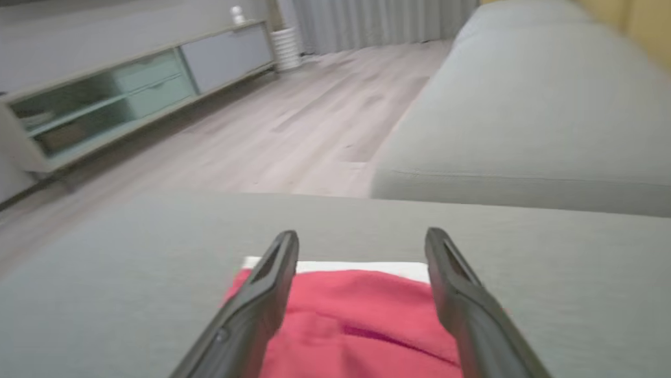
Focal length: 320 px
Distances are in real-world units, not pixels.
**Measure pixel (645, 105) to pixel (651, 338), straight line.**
roughly 49.0 cm

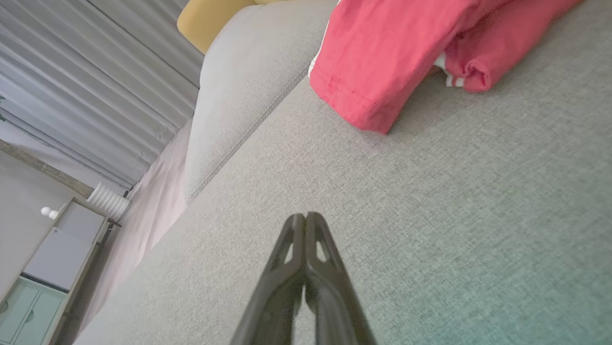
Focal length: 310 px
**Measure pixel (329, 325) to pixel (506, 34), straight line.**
roughly 17.3 cm

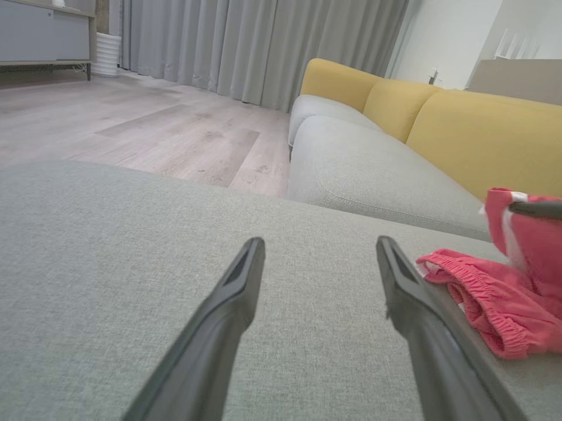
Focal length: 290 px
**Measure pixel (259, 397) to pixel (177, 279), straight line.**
roughly 11.2 cm

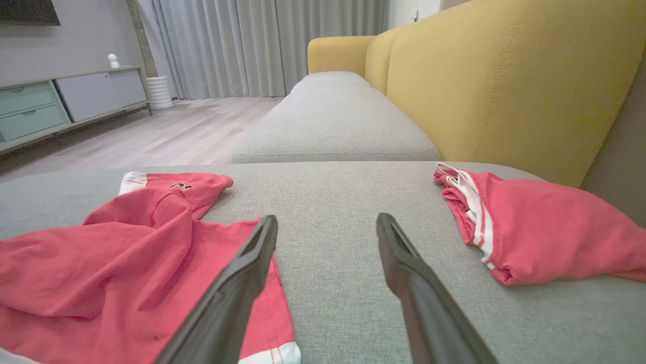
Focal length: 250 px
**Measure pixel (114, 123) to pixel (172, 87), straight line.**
roughly 135.1 cm

